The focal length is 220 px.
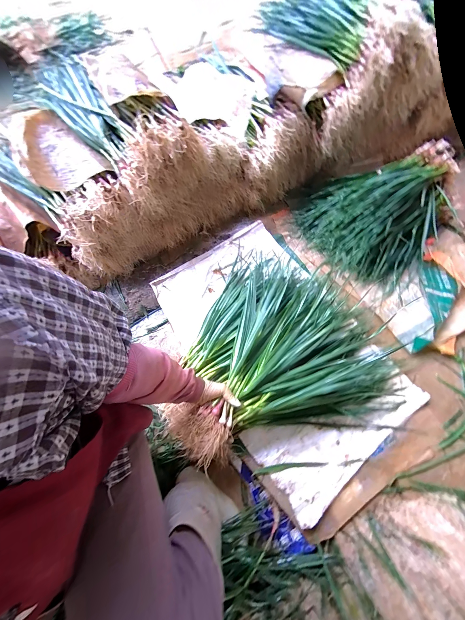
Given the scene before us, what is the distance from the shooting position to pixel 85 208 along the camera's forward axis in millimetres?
670

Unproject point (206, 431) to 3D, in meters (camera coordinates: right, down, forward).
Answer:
(-0.058, 0.274, 0.482)

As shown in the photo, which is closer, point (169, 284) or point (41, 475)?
point (41, 475)

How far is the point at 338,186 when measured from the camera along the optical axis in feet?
2.780

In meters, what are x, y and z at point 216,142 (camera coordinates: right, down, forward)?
(-0.051, -0.544, 0.711)

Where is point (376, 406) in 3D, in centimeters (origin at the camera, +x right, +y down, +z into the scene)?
(42.8, 28.7, 63.0)

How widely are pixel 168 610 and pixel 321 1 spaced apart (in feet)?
4.700

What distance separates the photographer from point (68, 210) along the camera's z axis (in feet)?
2.184

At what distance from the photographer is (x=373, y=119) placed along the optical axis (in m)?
0.790

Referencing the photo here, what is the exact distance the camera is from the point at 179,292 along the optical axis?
0.830 metres

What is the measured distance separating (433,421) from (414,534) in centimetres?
28.7

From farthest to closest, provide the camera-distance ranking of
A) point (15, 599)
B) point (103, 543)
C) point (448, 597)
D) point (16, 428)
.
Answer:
1. point (448, 597)
2. point (103, 543)
3. point (15, 599)
4. point (16, 428)

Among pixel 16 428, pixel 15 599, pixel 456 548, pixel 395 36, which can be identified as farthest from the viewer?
pixel 395 36

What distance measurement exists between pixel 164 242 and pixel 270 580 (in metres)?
1.026

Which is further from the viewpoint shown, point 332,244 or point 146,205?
point 332,244

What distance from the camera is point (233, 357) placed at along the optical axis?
610 millimetres

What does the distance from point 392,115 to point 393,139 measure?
0.164 meters

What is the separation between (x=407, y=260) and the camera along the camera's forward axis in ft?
2.573

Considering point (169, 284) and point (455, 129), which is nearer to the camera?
point (169, 284)

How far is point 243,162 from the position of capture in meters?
0.784

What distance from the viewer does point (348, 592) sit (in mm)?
451

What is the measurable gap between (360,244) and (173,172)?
67.3 centimetres

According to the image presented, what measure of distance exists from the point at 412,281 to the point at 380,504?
27.96 inches
